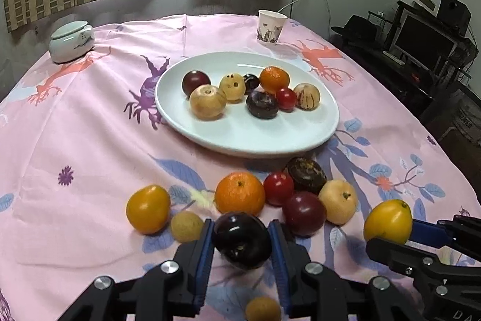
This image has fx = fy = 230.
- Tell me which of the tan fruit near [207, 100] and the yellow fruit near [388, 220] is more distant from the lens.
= tan fruit
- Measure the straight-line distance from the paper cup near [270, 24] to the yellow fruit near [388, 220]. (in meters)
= 0.501
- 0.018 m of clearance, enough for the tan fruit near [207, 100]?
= No.
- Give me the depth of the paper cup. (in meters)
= 0.458
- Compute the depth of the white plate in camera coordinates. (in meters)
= 0.272
